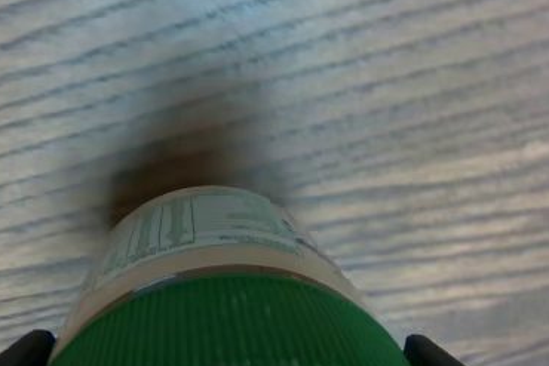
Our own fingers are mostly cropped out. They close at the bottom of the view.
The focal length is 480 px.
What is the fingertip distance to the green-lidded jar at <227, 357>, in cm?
4 centimetres
